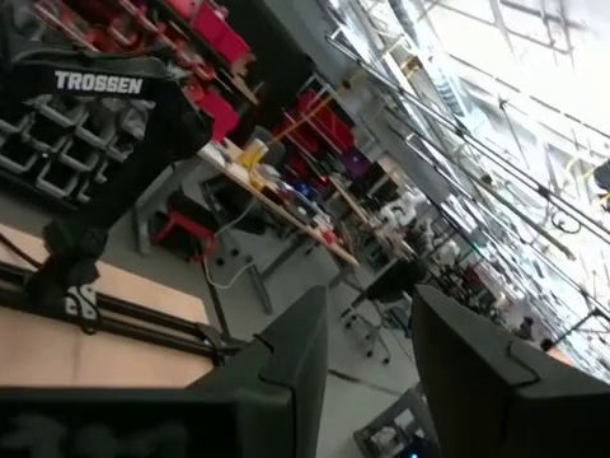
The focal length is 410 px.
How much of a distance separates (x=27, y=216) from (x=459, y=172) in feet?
14.97

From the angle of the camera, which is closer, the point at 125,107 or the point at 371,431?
the point at 125,107

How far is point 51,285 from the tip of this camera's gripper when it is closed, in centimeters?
69.9

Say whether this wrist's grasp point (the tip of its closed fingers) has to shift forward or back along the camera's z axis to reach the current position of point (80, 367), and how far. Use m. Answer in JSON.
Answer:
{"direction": "forward", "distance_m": 0.556}

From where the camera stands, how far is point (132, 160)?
60.7 centimetres

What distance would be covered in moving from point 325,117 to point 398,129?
93.4cm

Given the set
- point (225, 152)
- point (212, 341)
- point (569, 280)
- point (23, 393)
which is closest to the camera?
point (23, 393)

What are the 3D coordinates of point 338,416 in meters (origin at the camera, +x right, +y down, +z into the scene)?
(0.243, 1.333, 2.903)

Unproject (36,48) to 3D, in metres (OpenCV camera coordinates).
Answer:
(-0.261, -0.175, 0.413)

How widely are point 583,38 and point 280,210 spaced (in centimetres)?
263.5

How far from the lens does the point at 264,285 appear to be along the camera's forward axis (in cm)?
348.0

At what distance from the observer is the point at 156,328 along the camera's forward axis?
83.6cm

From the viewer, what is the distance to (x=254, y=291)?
3406mm

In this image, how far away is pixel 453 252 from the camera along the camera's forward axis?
16.943 ft

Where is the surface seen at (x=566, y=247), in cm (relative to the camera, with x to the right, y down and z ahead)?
(299.0, 21.0, 452.7)

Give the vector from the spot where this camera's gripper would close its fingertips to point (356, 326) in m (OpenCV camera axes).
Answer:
(0.559, 1.058, 4.429)

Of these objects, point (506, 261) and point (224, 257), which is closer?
point (224, 257)

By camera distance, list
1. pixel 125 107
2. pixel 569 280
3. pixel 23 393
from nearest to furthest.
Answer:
pixel 23 393 → pixel 125 107 → pixel 569 280

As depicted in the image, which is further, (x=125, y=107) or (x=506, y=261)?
(x=506, y=261)

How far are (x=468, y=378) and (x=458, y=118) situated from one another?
538.8 cm

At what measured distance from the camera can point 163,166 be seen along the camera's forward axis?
0.61 metres

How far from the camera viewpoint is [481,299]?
16.074ft

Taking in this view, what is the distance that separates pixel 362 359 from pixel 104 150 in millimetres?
3014

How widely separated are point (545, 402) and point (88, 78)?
52.1cm

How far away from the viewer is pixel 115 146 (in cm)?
209.5

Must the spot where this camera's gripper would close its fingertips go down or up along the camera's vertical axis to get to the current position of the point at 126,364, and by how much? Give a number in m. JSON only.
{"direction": "down", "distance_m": 0.218}

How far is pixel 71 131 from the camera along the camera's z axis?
2016 mm
